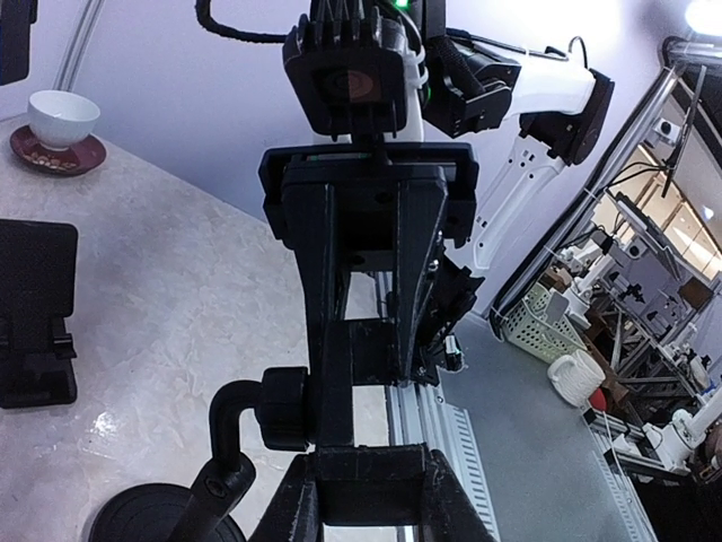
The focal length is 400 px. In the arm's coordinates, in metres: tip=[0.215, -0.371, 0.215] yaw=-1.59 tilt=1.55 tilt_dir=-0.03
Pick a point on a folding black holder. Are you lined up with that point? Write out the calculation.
Folding black holder: at (38, 251)
Where the gripper would land if lowered vertically: (367, 468)
Offset right in the picture ≈ -0.191 m
Offset up in the picture ≈ 0.129 m
Picture right, in the arm's axes = (cos(yaw), sin(yaw)) = (cos(-1.59), sin(-1.59)) = (-0.019, -1.000)
Picture up, in the arm's axes = (-sin(yaw), cos(yaw)) = (1.000, -0.019)
Move = offset right · picture right + offset up · picture up = -0.191 · (-0.019, -1.000) + 0.129 · (1.000, -0.019) = (0.133, 0.189) m
Target = tip + move = (0.215, -0.371) + (0.133, 0.189) = (0.348, -0.182) m
Distance to move = √(0.133² + 0.189²) = 0.231 m
Lined up (within 0.02 m)? 0.231 ≥ 0.02, so no
